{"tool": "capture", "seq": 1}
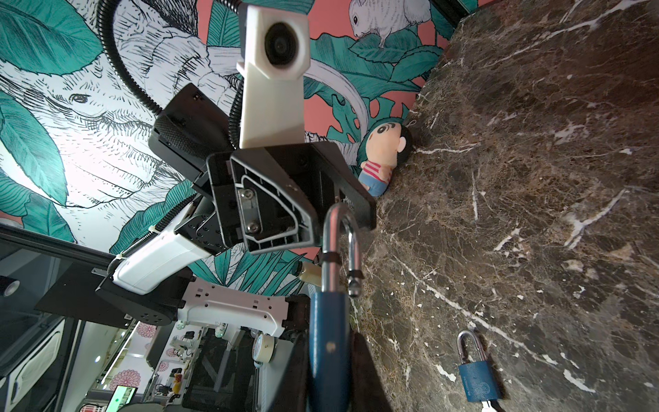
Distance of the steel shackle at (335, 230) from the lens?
0.087 meters.
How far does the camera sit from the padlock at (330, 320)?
0.072 meters.
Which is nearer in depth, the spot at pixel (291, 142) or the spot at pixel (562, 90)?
The spot at pixel (291, 142).
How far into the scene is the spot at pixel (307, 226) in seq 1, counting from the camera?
0.119 meters.
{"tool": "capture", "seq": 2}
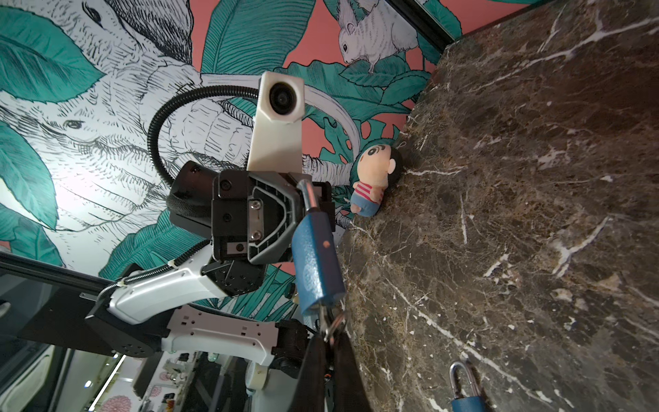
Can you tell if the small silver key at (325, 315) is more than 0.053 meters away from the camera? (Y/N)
Y.
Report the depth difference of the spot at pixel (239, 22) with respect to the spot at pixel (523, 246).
0.258 meters.
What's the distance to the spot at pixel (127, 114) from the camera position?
0.550 meters.
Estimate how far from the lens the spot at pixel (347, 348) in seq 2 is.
0.079 meters.
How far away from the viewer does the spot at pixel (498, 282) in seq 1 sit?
0.297 meters.
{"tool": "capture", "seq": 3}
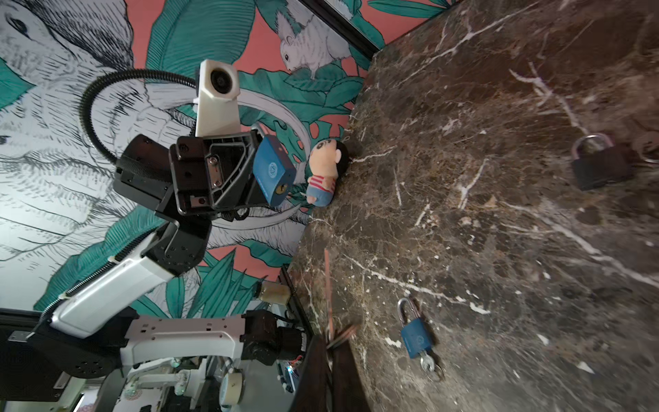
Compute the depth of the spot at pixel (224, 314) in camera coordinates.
0.789 meters.
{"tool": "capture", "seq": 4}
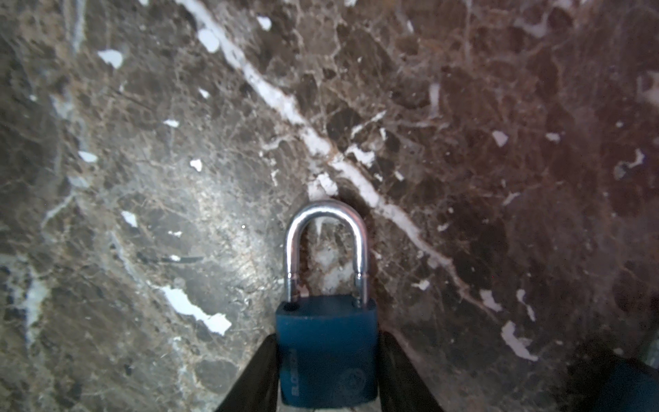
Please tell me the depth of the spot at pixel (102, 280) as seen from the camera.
0.094 meters.
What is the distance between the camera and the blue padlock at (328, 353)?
0.081 meters.
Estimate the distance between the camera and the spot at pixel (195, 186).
0.089 meters.
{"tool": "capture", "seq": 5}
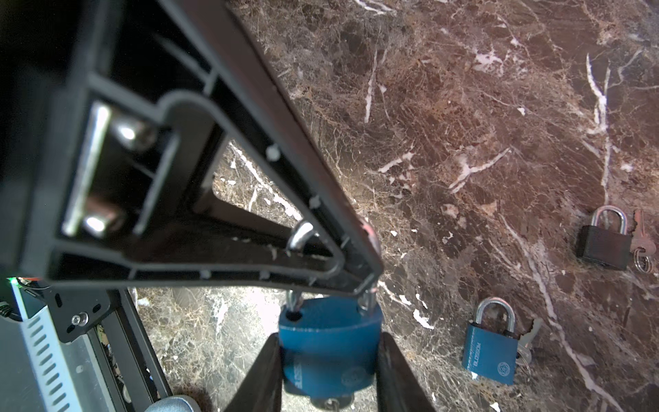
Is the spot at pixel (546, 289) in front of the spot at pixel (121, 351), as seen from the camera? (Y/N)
Y.
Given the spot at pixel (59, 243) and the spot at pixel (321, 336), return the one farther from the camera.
The spot at pixel (321, 336).
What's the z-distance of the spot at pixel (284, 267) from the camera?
0.066 meters.
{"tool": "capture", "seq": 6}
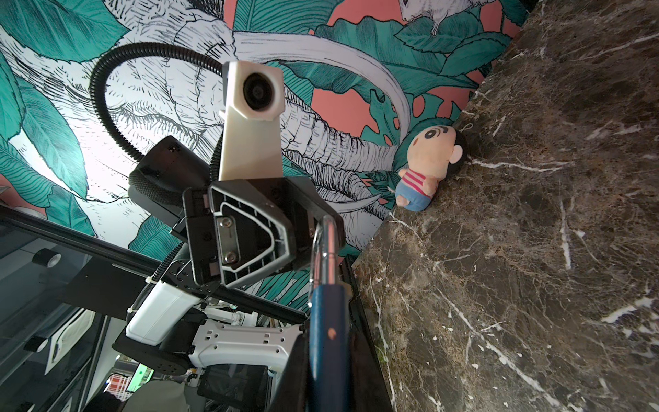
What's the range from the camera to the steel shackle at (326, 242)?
0.094 meters.
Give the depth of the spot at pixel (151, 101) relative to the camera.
0.510 meters.
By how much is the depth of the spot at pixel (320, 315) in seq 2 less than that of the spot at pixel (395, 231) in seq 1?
0.418 meters.
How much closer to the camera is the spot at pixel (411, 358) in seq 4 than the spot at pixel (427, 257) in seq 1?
0.311 meters.
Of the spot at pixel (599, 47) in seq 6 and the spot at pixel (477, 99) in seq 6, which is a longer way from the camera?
The spot at pixel (477, 99) in seq 6.
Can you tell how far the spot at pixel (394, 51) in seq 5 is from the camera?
0.265 meters.
